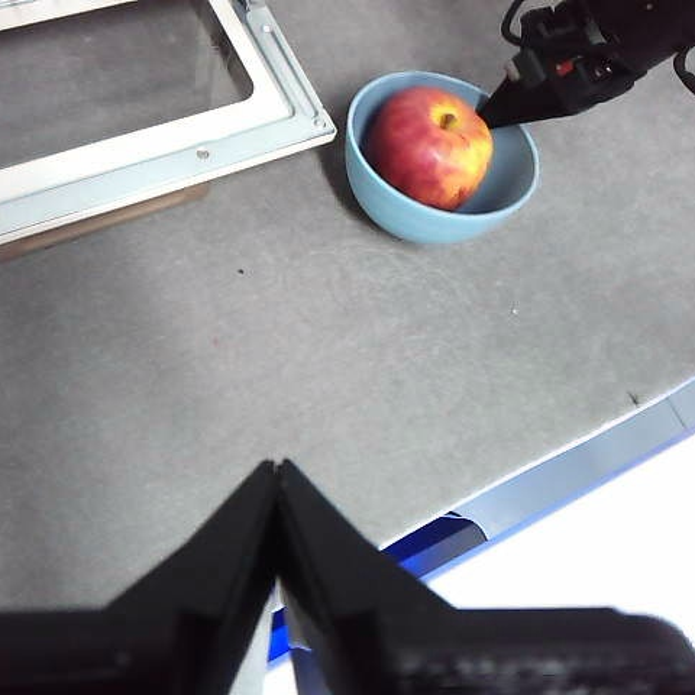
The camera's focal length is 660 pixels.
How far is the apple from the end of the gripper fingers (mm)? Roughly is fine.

approx 324 millimeters

